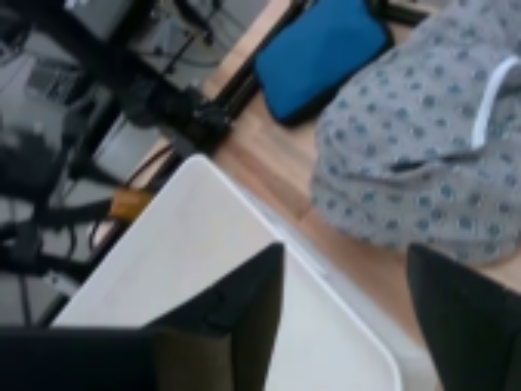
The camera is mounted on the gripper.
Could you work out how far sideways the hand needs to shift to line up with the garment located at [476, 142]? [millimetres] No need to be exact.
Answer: 148 millimeters right.
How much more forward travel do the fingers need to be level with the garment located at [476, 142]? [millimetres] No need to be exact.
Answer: 246 millimeters.
